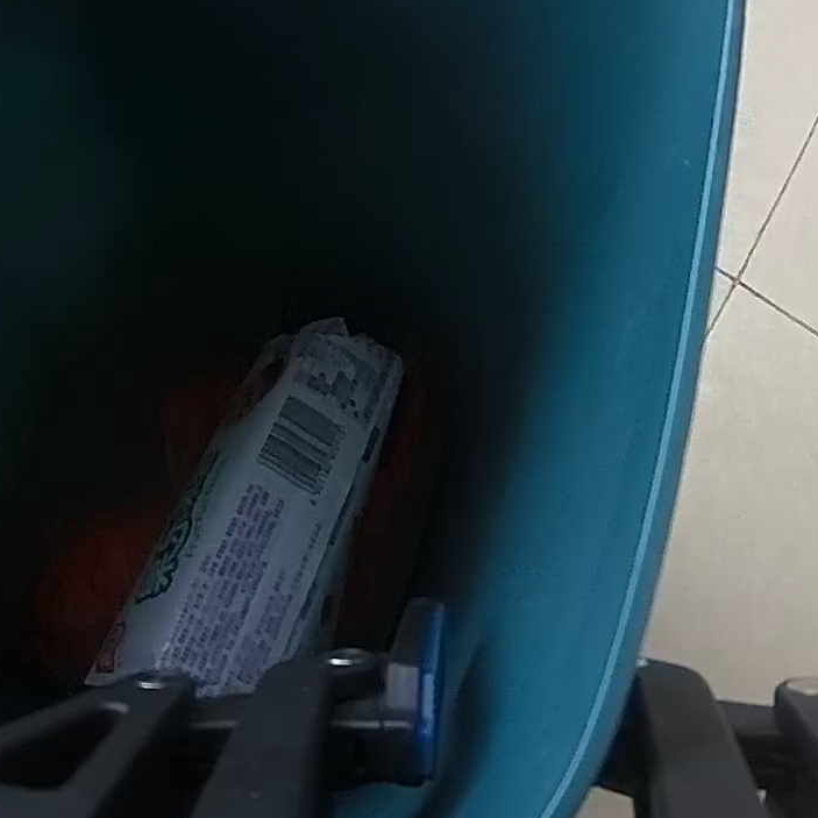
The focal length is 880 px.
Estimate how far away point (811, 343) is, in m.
0.454
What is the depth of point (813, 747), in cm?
7.6
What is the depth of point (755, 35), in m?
0.555
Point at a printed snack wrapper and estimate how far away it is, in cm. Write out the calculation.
Pixel: (274, 510)
Edge pixels: (188, 488), (345, 572)
Span in the image = √((345 − 188)² + (572 − 488)²) = 178 px
Actual span ≈ 6.0 cm
Distance = focal length × actual span ÷ span in the image = 880 × 6.0 ÷ 178 = 29.7 cm
